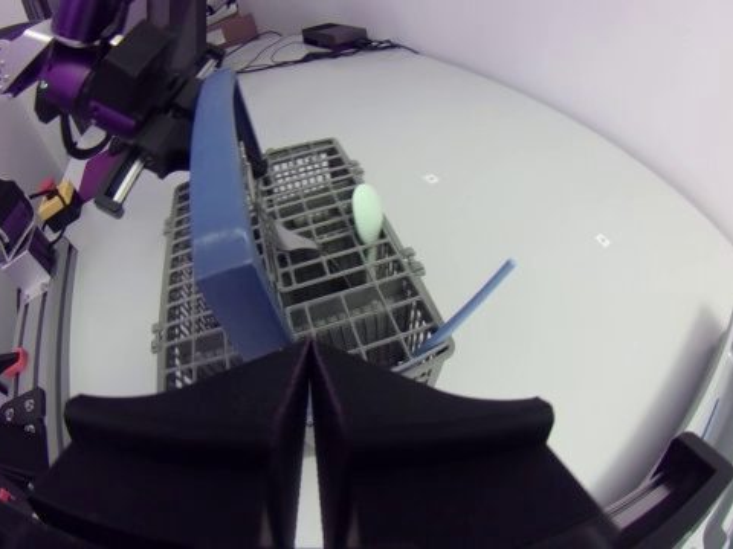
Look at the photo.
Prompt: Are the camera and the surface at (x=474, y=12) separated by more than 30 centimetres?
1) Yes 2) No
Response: 1) Yes

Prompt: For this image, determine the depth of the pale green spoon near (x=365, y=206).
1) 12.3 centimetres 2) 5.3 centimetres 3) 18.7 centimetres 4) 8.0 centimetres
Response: 3) 18.7 centimetres

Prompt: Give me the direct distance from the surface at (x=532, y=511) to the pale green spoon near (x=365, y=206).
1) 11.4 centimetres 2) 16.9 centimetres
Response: 2) 16.9 centimetres

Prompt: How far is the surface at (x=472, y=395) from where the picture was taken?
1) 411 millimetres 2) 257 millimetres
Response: 2) 257 millimetres

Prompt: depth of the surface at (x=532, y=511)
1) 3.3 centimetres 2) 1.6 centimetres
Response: 1) 3.3 centimetres

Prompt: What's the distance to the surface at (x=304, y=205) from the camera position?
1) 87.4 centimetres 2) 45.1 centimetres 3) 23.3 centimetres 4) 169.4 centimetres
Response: 3) 23.3 centimetres

